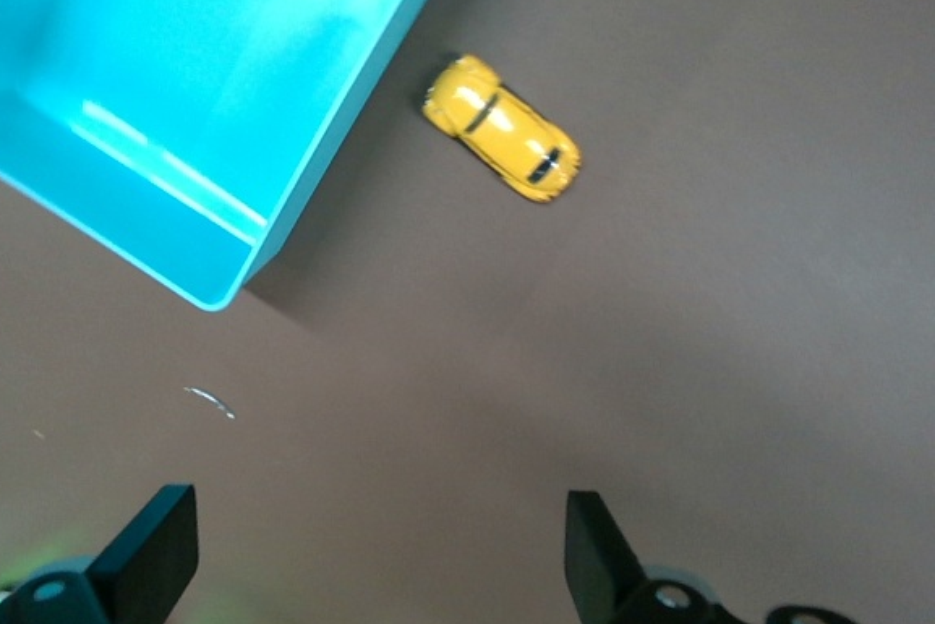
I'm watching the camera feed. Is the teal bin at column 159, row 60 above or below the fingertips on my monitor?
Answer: Above
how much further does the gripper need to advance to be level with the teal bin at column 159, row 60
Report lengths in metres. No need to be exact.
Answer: 0.28 m
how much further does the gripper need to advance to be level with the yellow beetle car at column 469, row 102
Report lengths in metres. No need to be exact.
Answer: 0.23 m
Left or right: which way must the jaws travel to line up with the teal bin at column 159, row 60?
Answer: Left
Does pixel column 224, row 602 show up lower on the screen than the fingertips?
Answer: Yes
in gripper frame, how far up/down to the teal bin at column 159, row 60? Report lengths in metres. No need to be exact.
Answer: Up by 0.19 m
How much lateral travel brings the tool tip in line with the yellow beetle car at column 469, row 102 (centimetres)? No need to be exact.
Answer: Right by 4 cm
